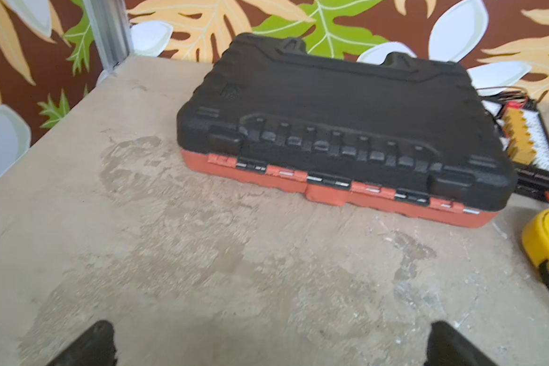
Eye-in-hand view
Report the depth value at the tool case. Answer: ~246mm.
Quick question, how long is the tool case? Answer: ~254mm.
